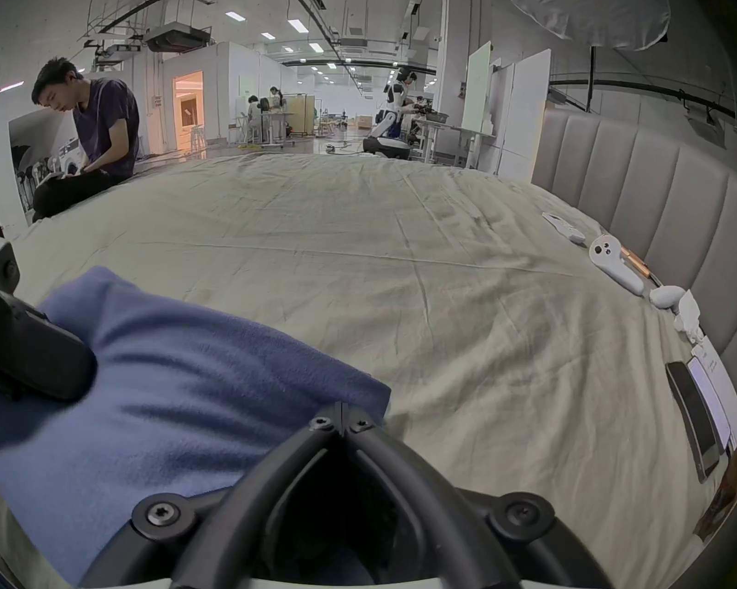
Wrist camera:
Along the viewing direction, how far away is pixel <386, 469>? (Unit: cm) 6.5
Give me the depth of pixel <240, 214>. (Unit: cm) 33.3
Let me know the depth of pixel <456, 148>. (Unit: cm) 453.1
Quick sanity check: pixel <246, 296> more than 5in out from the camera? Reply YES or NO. YES.
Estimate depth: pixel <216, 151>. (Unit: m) 4.380
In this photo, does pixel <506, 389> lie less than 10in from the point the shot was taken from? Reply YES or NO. YES.
